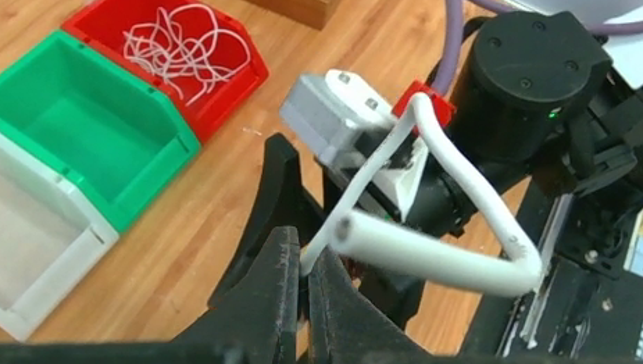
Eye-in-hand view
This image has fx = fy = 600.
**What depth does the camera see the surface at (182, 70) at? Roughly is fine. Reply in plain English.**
Relative to the camera, the surface at (182, 70) sits at a depth of 66 centimeters.

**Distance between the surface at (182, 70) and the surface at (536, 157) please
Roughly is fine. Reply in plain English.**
The direct distance between the surface at (182, 70) and the surface at (536, 157) works out to 43 centimeters.

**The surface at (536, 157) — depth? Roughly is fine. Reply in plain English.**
The surface at (536, 157) has a depth from the camera of 36 centimeters.

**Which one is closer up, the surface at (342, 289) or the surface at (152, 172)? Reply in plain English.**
Of the surface at (342, 289) and the surface at (152, 172), the one in front from the camera's view is the surface at (342, 289).

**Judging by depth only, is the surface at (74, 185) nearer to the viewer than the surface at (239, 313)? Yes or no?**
No.

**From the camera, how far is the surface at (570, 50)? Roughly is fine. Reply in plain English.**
The surface at (570, 50) is at a depth of 29 centimeters.

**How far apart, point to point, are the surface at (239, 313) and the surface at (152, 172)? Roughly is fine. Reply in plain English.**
The surface at (152, 172) lies at a distance from the surface at (239, 313) of about 49 centimeters.

